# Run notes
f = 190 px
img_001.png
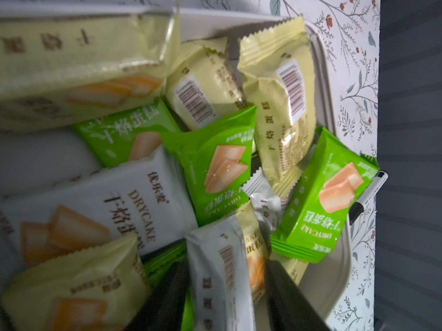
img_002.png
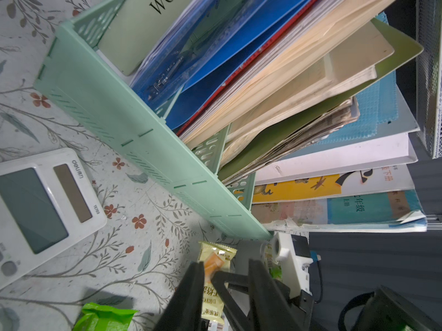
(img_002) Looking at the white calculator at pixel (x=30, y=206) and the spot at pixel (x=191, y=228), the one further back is the spot at pixel (x=191, y=228).
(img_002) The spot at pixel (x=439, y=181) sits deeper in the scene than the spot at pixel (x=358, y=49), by 385 mm.
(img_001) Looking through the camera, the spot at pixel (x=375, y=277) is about 397 mm away.
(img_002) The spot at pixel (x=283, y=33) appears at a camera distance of 135 mm.
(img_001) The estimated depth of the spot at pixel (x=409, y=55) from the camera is 331 mm.
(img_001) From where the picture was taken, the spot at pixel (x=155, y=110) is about 102 mm away.
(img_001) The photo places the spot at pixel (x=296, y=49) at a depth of 92 mm.
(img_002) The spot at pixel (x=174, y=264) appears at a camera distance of 251 mm.
